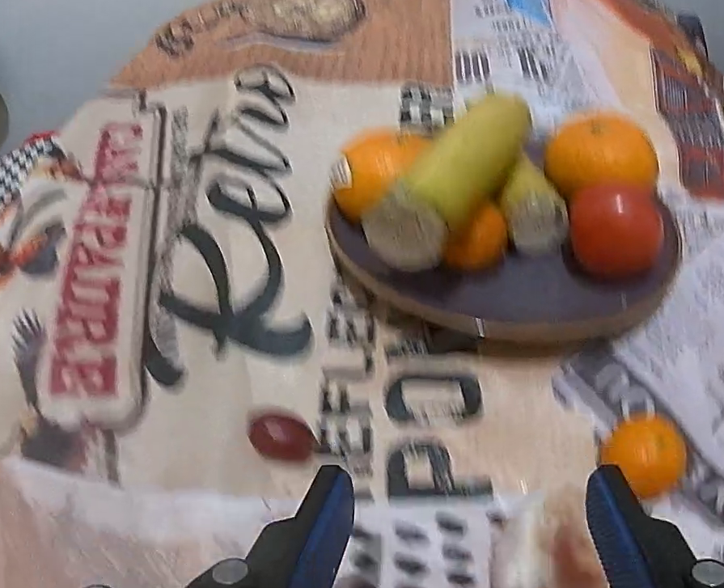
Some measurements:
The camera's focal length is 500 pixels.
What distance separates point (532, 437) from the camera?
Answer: Roughly 185 mm.
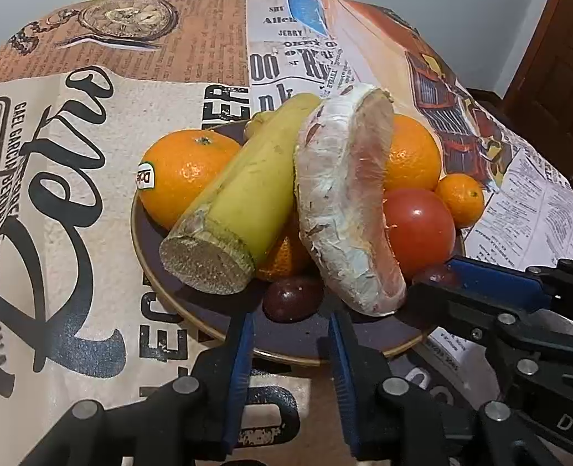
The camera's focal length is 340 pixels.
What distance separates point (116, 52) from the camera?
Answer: Roughly 282 mm.
